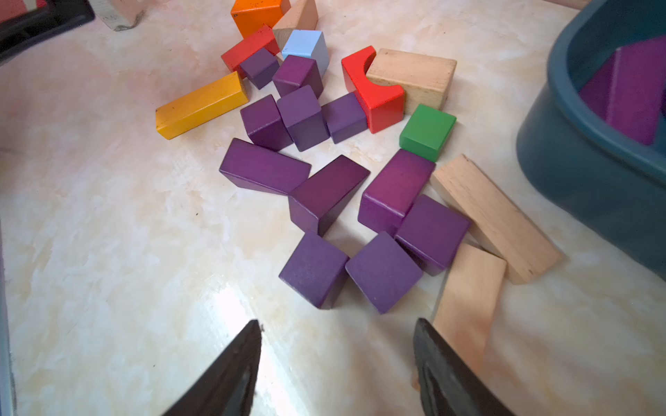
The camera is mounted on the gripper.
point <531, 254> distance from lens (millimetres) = 125
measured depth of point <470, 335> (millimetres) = 116
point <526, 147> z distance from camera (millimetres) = 139
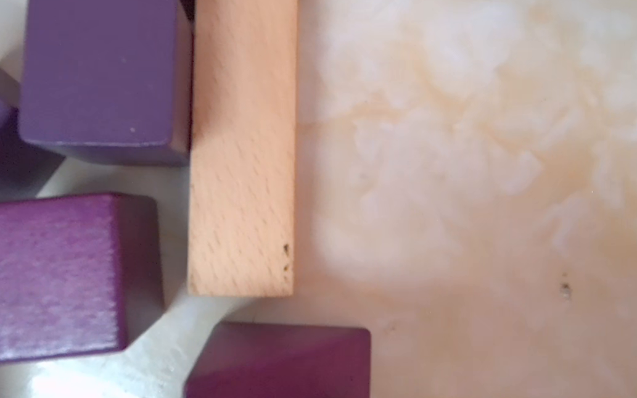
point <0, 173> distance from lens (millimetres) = 83
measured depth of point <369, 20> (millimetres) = 116
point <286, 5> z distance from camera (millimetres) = 98
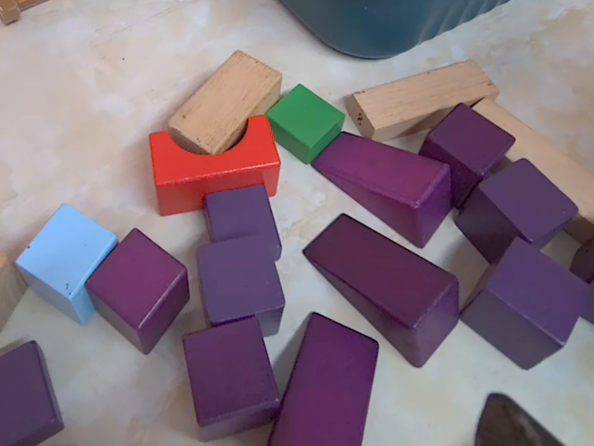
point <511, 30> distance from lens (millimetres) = 334
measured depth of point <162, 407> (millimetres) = 210
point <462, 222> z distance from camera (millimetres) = 260
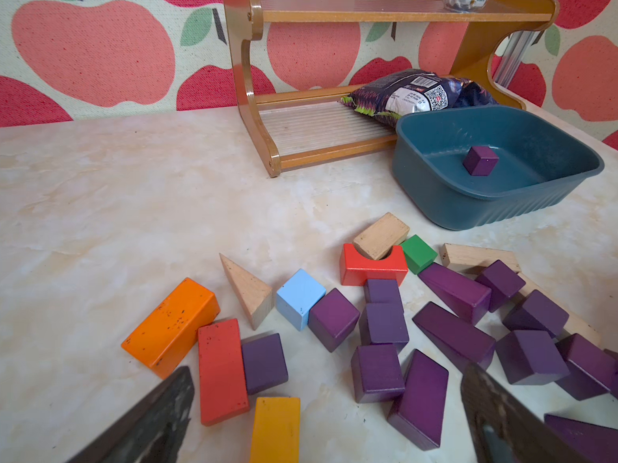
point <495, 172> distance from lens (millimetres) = 379
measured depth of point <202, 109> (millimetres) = 453
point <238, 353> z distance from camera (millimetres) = 198
